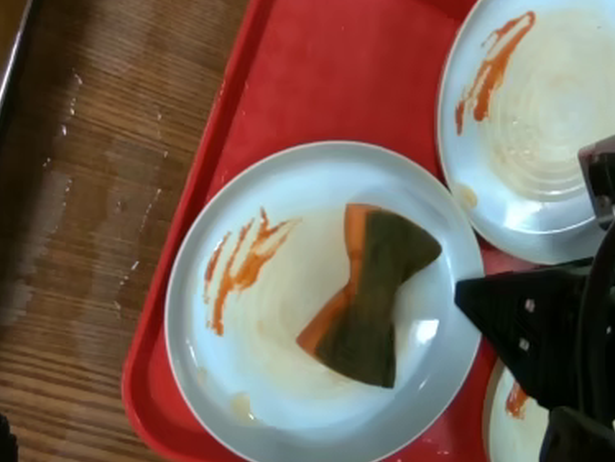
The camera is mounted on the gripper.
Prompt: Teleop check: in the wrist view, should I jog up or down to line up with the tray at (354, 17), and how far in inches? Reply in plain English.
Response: That's 2.3 inches up, gripper frame.

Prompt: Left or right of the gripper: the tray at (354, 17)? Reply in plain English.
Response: Right, that's it.

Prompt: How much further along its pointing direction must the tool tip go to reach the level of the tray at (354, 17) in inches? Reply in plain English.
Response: About 9.7 inches.

